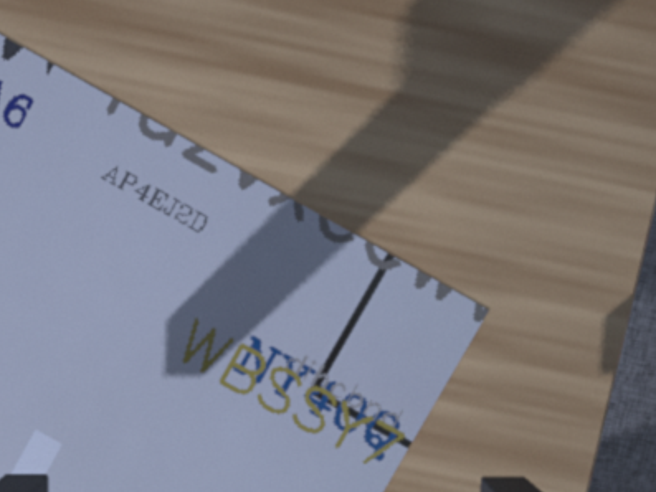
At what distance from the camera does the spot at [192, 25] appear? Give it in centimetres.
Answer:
12.1
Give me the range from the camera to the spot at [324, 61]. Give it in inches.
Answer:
4.9
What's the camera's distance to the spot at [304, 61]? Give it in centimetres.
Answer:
12.4
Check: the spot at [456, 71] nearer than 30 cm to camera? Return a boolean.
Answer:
true
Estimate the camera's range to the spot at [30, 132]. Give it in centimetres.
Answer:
11.7
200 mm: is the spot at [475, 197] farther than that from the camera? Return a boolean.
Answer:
false
